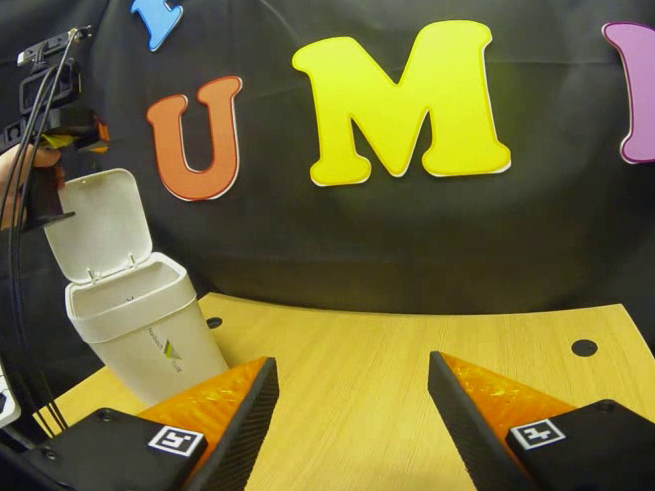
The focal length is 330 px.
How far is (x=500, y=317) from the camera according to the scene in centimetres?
60.6

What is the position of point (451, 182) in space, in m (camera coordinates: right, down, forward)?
(0.207, -0.117, 0.498)

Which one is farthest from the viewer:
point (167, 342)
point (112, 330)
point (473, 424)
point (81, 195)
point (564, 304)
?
point (564, 304)

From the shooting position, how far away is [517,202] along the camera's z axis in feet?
1.547

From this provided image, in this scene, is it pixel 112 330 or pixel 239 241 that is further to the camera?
pixel 239 241

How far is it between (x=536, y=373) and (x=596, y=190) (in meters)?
0.381

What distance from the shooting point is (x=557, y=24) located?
304 mm

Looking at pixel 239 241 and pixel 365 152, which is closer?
pixel 365 152

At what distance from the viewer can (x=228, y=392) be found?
11.6cm

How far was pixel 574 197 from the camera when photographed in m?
0.427

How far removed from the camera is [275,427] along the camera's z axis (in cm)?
43.8

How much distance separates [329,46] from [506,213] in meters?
0.460

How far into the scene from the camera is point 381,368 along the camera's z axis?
546 millimetres

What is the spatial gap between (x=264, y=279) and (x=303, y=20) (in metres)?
0.642

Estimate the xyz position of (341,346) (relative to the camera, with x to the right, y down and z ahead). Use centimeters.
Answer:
(2.5, 23.3, 62.2)

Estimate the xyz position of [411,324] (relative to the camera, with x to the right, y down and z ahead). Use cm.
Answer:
(17.6, 19.5, 65.3)

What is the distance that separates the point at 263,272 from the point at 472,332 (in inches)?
18.99

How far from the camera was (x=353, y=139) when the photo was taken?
20.59 inches

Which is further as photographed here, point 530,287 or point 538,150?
point 530,287

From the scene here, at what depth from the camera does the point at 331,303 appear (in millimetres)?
727

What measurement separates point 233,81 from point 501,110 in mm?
517

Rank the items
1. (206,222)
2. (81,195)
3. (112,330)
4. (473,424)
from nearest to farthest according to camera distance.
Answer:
1. (473,424)
2. (112,330)
3. (81,195)
4. (206,222)

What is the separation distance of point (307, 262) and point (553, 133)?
55.1 centimetres
